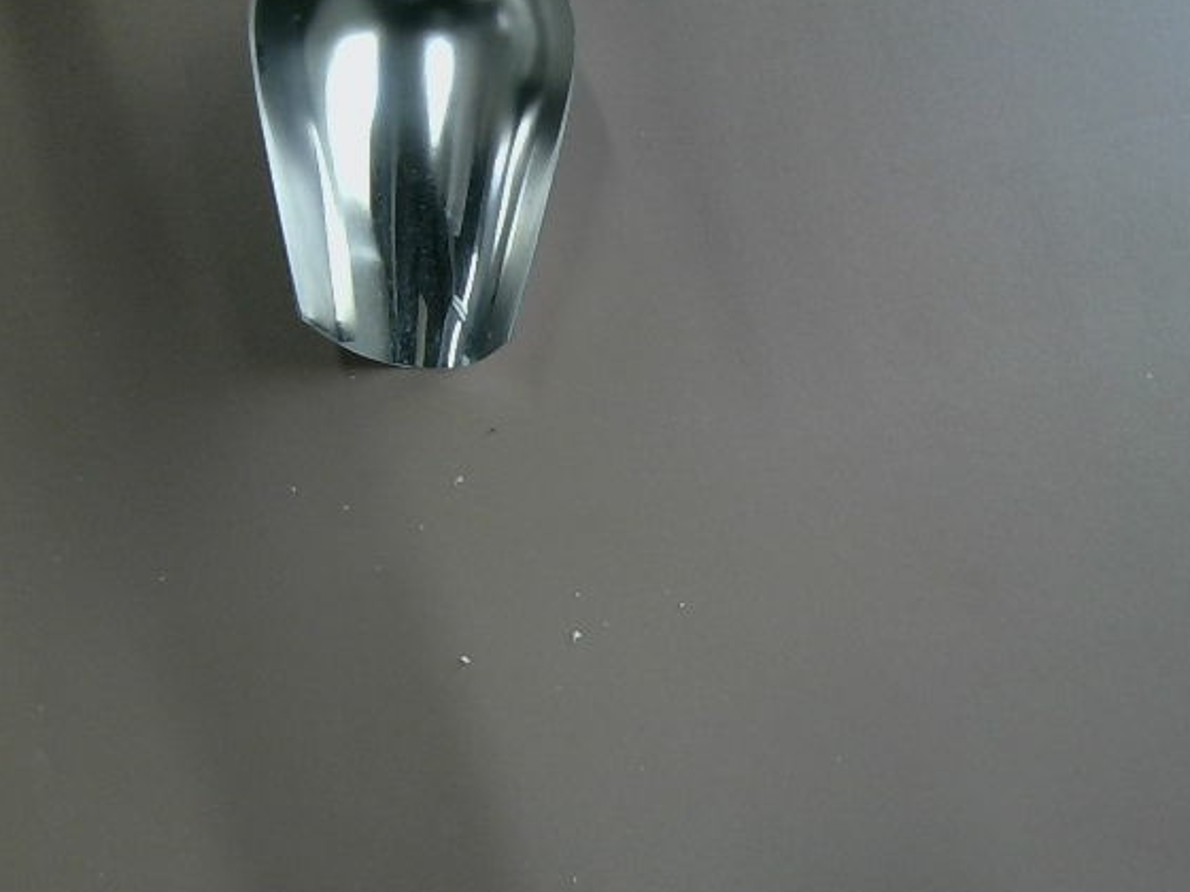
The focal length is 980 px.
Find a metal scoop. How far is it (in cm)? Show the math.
Location: (413, 56)
Edge pixels: (268, 152), (555, 152)
Span in pixels = 555 - 268 = 287 px
True span ≈ 8.7 cm
Depth = focal length × true span / span in pixels = 980 × 8.7 / 287 = 29.7 cm
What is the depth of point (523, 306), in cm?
33.8
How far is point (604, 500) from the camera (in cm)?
34.3
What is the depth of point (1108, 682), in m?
0.353
